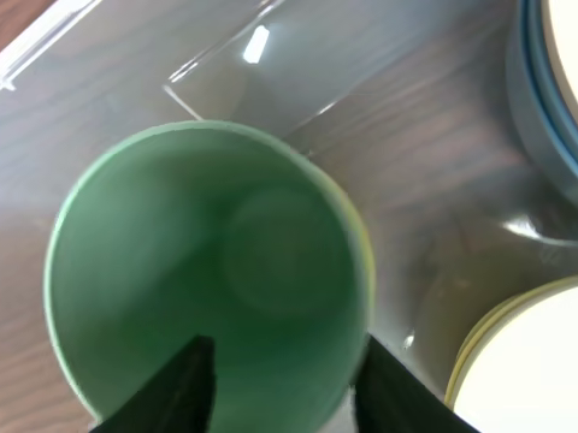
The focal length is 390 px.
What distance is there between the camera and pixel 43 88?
0.256 metres

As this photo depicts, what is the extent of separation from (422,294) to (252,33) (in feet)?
0.561

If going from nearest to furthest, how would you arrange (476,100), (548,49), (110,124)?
(548,49) < (476,100) < (110,124)

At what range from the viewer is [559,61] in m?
0.107

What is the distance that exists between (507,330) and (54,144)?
0.272m

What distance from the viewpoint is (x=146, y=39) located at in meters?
0.239

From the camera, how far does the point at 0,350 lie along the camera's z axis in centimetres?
25.7

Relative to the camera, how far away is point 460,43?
199 millimetres

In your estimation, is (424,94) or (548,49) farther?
(424,94)

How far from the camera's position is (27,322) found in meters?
0.253

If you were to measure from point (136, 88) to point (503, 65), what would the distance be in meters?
0.205

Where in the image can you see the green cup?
(205,265)

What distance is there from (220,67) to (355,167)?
3.89 inches

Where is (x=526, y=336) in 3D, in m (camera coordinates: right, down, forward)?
(0.078, 0.040, 0.131)

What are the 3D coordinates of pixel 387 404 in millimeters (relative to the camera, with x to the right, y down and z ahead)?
(17, 32, 68)

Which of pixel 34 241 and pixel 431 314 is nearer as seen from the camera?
pixel 431 314

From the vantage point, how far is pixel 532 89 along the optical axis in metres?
0.124

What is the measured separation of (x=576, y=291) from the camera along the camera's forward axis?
0.127m
